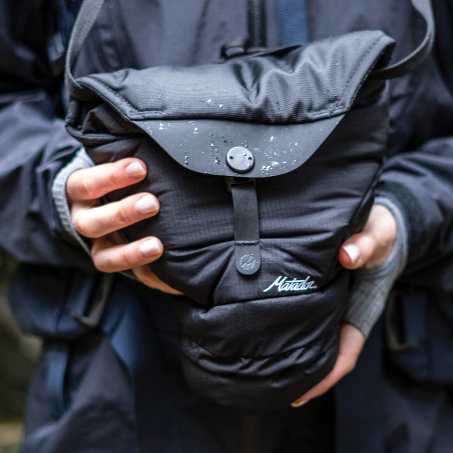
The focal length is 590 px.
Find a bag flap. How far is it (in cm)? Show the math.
Pixel: (247, 103)
Edge pixels: (124, 119), (380, 83)
Size in the image = √((380 − 124)² + (119 − 83)²) = 259 px
Actual size ≈ 16.2 cm
Depth = focal length × actual size / size in the image = 590 × 16.2 / 259 = 36.9 cm
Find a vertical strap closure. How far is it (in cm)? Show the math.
Pixel: (245, 224)
Edge pixels: (242, 177), (250, 274)
Size in the image = √((250 − 242)² + (274 − 177)²) = 97 px
Actual size ≈ 6.1 cm
Depth = focal length × actual size / size in the image = 590 × 6.1 / 97 = 37.1 cm
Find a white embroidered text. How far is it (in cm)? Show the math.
Pixel: (292, 284)
Edge pixels: (262, 290), (315, 284)
Size in the image = √((315 − 262)² + (290 − 284)²) = 53 px
Actual size ≈ 3.4 cm
Depth = focal length × actual size / size in the image = 590 × 3.4 / 53 = 37.8 cm
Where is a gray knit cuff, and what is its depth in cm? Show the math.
Pixel: (377, 278)
Edge pixels: (358, 328), (401, 214)
Size in the image = √((401 − 358)² + (328 − 214)²) = 122 px
Actual size ≈ 9.4 cm
Depth = focal length × actual size / size in the image = 590 × 9.4 / 122 = 45.5 cm
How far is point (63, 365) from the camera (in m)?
0.497
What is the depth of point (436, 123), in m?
0.510
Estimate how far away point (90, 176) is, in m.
0.394
